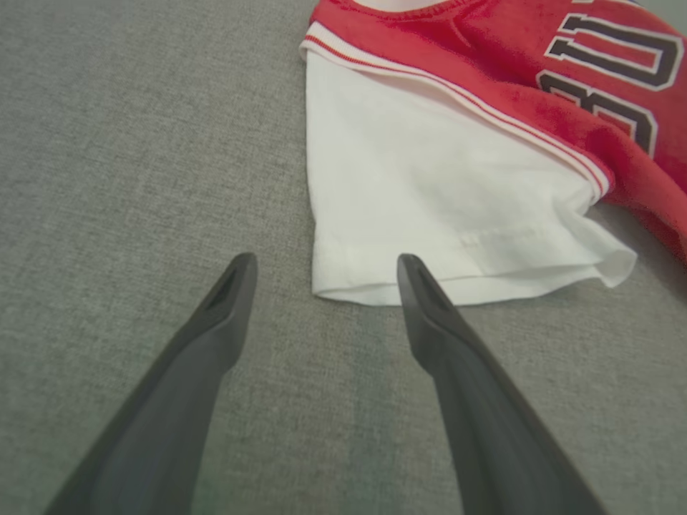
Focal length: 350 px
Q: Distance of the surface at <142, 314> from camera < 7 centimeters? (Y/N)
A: N.
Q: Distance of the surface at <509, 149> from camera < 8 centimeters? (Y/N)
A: N.
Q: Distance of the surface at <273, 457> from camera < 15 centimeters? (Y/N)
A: Y.
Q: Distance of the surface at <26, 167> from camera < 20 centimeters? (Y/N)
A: Y.
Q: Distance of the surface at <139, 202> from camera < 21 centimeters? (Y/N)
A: Y.
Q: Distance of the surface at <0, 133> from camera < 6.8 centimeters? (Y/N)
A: N.
